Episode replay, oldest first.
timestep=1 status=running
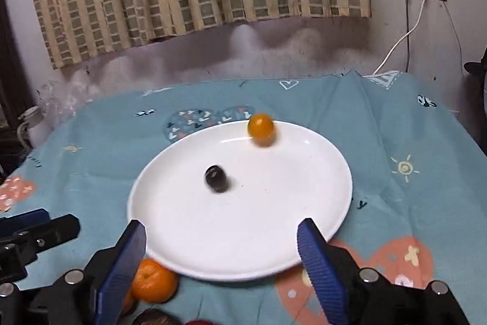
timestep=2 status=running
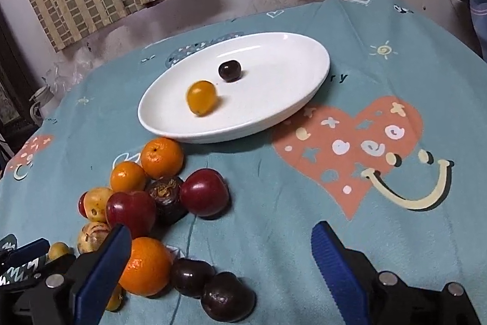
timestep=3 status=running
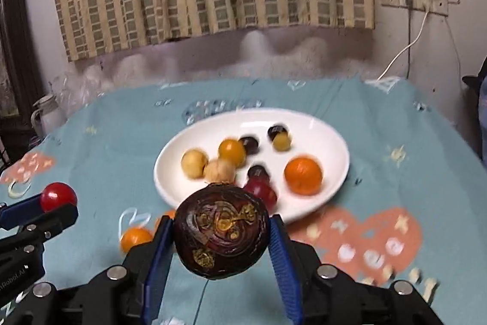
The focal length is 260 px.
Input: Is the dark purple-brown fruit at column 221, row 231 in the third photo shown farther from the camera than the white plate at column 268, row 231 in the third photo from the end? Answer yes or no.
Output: no
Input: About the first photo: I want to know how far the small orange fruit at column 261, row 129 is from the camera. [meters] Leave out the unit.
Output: 0.359
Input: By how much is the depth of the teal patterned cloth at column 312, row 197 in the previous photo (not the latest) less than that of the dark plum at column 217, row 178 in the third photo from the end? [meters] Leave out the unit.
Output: 0.120
